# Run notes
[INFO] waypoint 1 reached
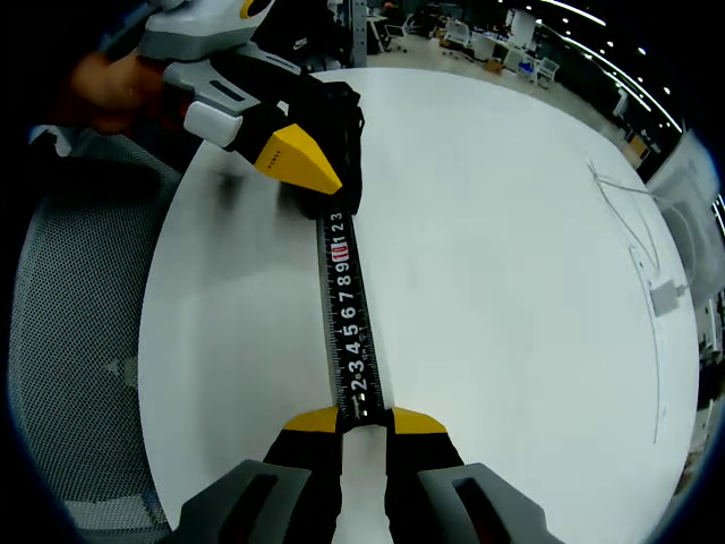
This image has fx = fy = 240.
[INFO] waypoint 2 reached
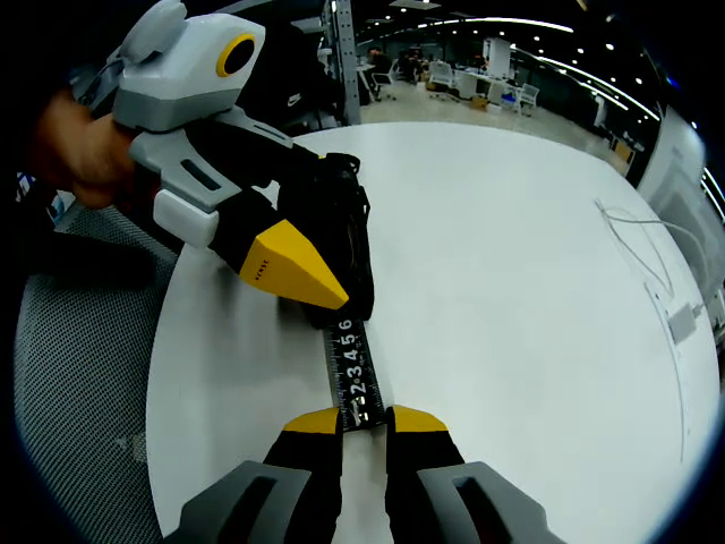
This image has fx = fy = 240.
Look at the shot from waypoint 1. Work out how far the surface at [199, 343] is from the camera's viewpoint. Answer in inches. approximately 5.3in
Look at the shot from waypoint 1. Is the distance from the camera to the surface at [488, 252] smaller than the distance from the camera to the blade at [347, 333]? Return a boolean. false
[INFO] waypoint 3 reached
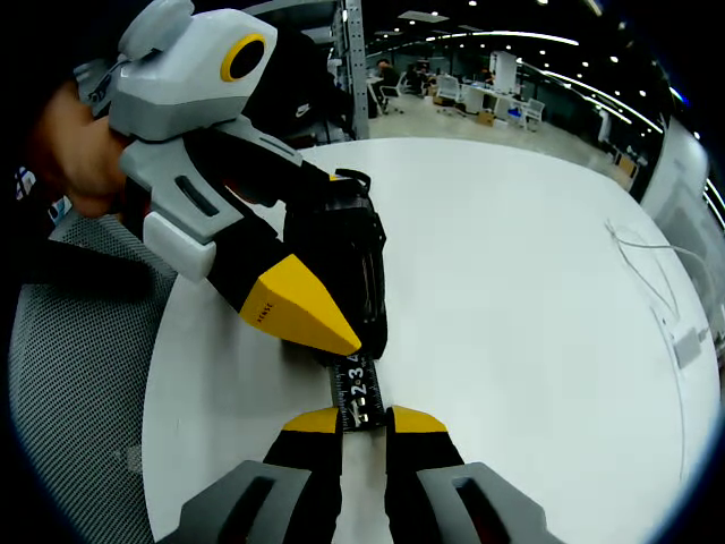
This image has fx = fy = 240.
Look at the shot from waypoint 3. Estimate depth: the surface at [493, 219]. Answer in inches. approximately 8.1in
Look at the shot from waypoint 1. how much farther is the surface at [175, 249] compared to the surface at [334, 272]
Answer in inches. approximately 1.1in
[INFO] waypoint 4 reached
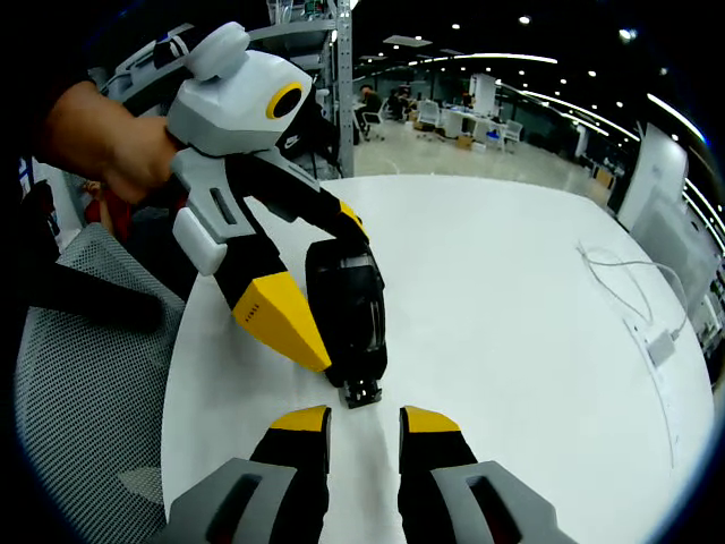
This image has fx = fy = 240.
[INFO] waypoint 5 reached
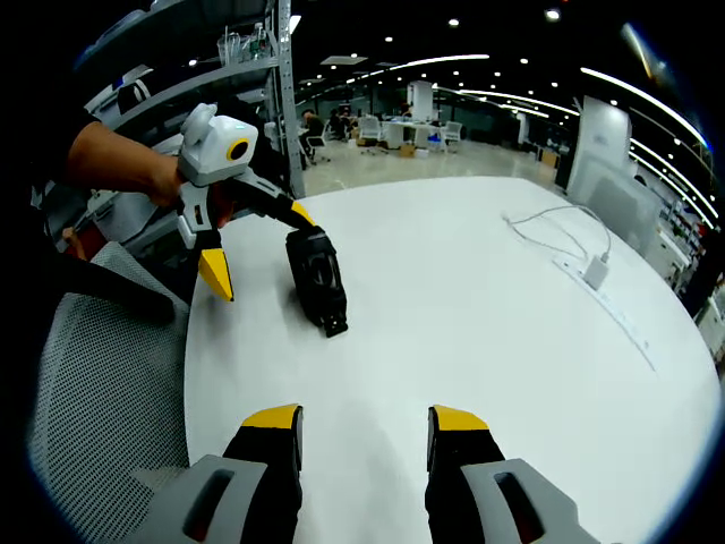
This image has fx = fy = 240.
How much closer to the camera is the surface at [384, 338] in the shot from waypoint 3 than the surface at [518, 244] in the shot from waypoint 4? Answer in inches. 5.8in
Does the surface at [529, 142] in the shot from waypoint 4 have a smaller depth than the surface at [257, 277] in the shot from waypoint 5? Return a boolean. false
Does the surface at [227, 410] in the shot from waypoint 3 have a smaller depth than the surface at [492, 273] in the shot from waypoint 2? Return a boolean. true
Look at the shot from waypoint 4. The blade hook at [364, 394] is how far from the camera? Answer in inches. approximately 5.9in
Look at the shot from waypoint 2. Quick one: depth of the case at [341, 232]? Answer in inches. approximately 5.2in
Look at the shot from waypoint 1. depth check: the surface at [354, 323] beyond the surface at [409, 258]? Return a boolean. false
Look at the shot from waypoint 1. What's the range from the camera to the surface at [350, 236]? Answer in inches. approximately 5.6in
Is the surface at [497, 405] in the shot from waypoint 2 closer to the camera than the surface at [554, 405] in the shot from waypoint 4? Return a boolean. true
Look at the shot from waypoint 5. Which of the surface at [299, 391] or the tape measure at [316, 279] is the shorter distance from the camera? the surface at [299, 391]
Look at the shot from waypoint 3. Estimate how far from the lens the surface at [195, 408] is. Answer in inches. approximately 4.7in
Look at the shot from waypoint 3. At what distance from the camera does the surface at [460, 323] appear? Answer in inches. approximately 5.8in
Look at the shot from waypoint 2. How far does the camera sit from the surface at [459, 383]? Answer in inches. approximately 4.9in
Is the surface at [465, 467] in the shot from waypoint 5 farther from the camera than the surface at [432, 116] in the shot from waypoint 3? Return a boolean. false
